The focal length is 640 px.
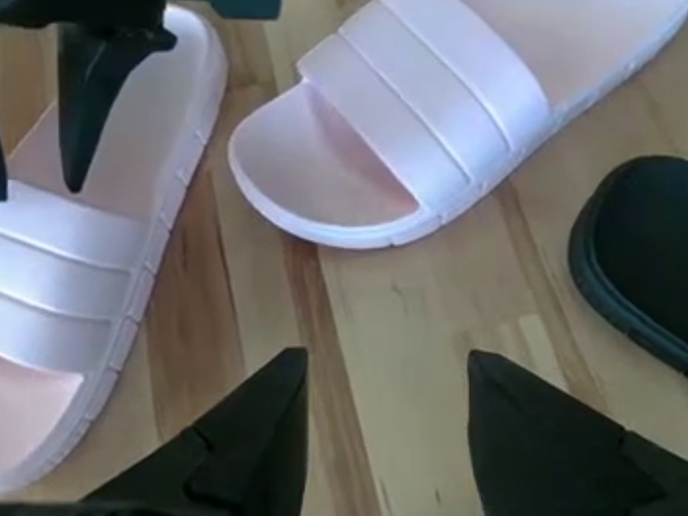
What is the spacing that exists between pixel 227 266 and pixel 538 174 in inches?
6.21

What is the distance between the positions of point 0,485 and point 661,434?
0.278 metres

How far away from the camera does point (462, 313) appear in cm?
28.5

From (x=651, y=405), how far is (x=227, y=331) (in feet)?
0.612

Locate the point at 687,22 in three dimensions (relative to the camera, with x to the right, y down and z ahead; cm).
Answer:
(18.1, -12.4, 33.5)

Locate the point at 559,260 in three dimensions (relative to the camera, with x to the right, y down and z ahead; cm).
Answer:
(9.8, 0.1, 28.9)

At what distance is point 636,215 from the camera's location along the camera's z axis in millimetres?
257

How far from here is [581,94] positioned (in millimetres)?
299

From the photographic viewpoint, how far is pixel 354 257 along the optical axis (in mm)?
303

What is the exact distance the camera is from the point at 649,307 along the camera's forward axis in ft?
0.804

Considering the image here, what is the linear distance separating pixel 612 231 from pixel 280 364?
0.654 feet

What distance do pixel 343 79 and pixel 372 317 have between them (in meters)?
0.107

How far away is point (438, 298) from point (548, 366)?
0.183 ft

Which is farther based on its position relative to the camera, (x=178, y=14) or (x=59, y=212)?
(x=178, y=14)

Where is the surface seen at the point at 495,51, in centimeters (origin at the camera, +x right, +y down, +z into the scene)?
(6.3, -8.5, 26.4)

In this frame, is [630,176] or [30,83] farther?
[30,83]

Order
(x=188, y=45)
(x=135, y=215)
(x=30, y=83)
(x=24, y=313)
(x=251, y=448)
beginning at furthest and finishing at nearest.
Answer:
(x=30, y=83) → (x=188, y=45) → (x=135, y=215) → (x=24, y=313) → (x=251, y=448)

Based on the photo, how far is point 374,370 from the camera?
0.279 m

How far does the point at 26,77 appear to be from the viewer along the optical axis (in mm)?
380

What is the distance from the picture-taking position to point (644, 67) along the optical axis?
1.071 ft

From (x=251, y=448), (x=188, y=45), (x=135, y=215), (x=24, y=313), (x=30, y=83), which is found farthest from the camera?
(x=30, y=83)

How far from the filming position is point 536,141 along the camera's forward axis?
28.3 cm

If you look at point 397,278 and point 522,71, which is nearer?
point 522,71
